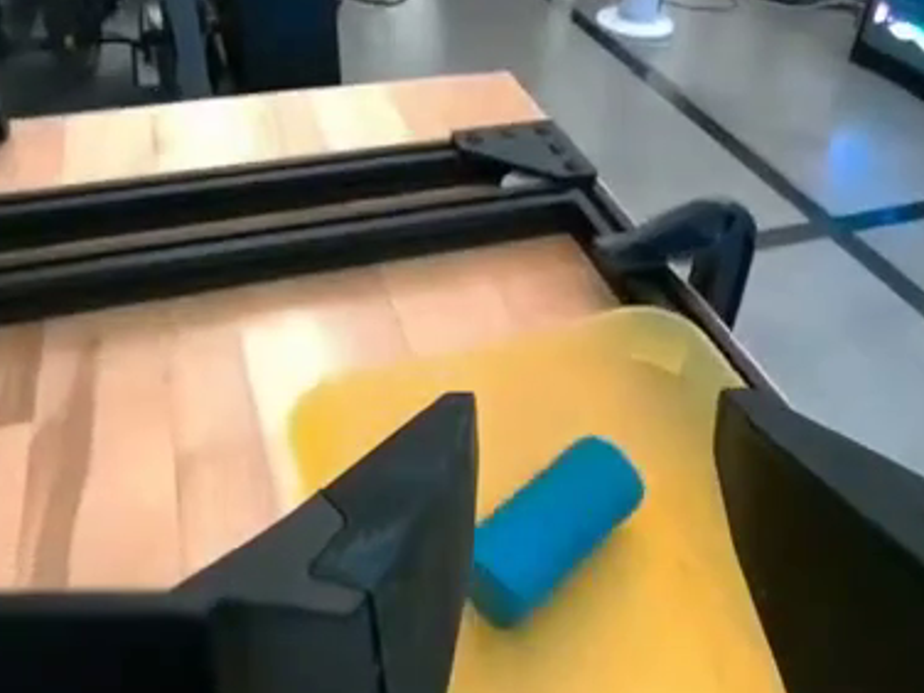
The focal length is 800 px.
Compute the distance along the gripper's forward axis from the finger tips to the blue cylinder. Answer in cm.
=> 10.2 centimetres
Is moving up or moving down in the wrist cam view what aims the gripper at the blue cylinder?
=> down
